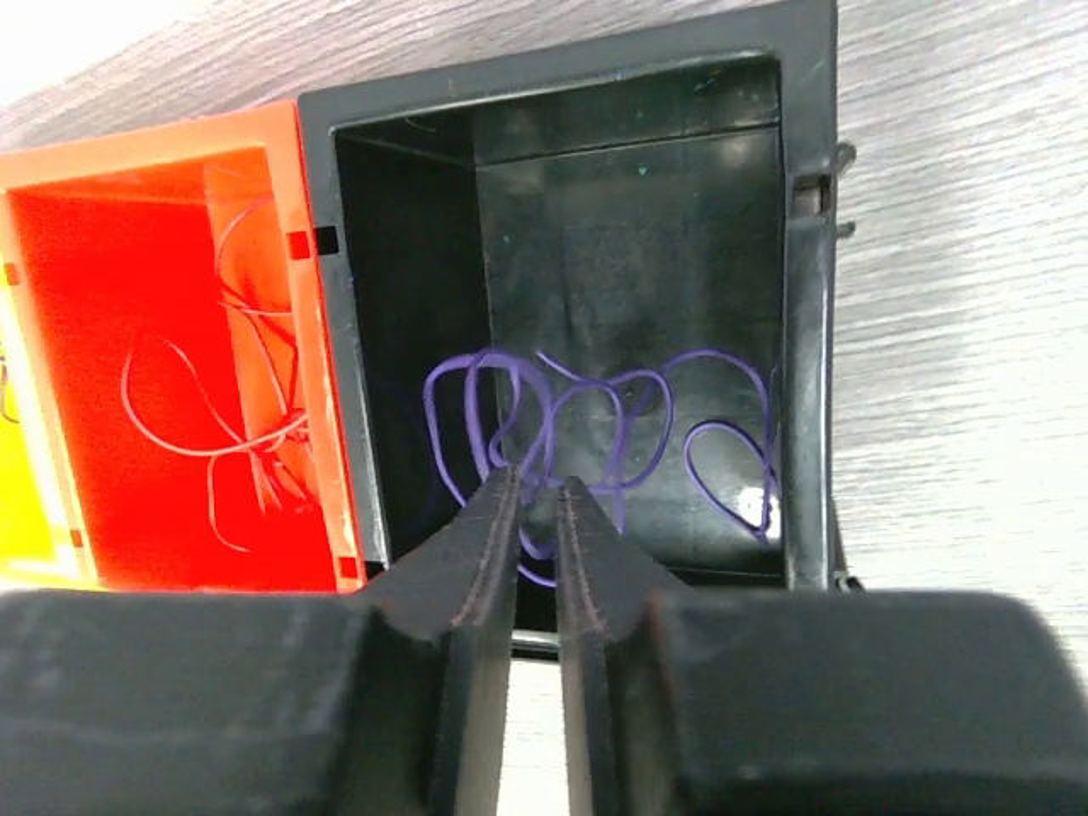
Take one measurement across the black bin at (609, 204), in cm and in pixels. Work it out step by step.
True span ≈ 11.9 cm
Edge pixels: (325, 294), (832, 294)
Apparent span = 832 - 325 = 507 px
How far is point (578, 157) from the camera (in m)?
0.215
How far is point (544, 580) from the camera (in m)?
0.245
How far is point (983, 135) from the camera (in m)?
0.180
